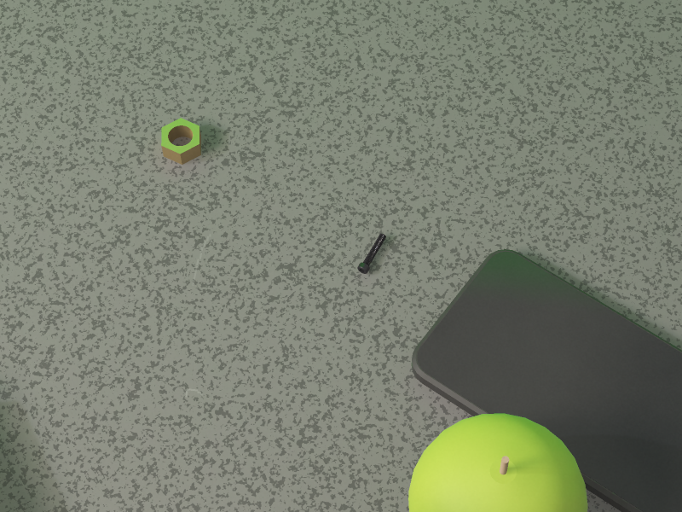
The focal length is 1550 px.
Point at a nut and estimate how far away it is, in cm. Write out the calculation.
Location: (181, 131)
Endpoints: (181, 118), (181, 164)
Size in pixels = 164 - 118 = 46 px
Real size ≈ 2.0 cm
Depth = focal length × real size / size in pixels = 1550 × 2.0 / 46 = 67.4 cm
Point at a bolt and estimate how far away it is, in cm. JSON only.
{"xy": [371, 254], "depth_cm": 63.0}
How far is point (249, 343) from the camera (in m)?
0.614
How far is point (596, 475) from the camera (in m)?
0.575
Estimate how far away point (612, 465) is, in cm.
57.7
